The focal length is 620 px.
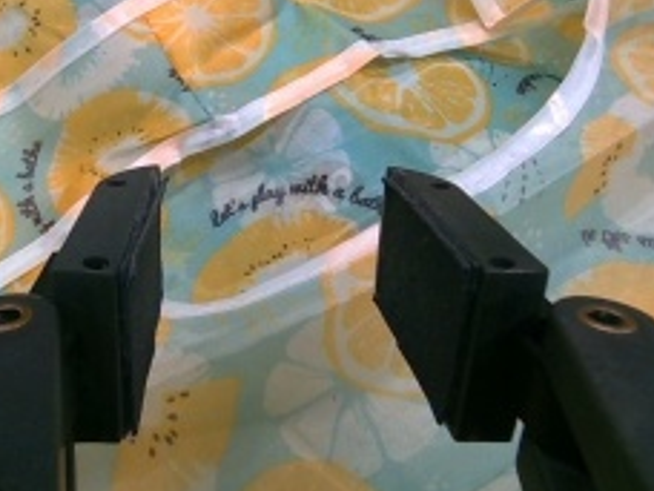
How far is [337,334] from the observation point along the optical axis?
130mm

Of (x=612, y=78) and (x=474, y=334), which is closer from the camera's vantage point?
(x=474, y=334)

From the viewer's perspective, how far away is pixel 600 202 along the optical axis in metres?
0.169

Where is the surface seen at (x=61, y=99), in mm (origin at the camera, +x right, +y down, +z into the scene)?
(-80, -44, 178)

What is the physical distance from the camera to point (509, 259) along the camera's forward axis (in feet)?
0.274

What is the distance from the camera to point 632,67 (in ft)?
0.595

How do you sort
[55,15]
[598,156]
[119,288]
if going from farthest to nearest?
1. [55,15]
2. [598,156]
3. [119,288]

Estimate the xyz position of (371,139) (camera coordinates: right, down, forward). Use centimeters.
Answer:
(1.1, -2.8, 16.7)

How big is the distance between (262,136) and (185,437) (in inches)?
3.36

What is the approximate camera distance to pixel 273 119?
169 mm

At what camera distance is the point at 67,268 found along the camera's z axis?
7.4 cm

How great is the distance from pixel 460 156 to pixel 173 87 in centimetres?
8.1

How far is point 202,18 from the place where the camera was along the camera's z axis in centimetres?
17.9

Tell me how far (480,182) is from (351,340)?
0.051 meters

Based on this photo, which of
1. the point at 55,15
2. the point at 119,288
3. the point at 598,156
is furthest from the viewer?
the point at 55,15

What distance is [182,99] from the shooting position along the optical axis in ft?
0.562

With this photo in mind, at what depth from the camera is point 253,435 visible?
12.4 cm

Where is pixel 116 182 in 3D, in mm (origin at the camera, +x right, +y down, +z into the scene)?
(-37, -11, 104)

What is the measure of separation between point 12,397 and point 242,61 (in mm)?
137

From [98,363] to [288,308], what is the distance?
5.2 centimetres

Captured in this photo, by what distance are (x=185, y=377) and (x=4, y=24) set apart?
0.483ft

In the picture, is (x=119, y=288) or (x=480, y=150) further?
(x=480, y=150)

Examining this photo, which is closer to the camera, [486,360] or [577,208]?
[486,360]
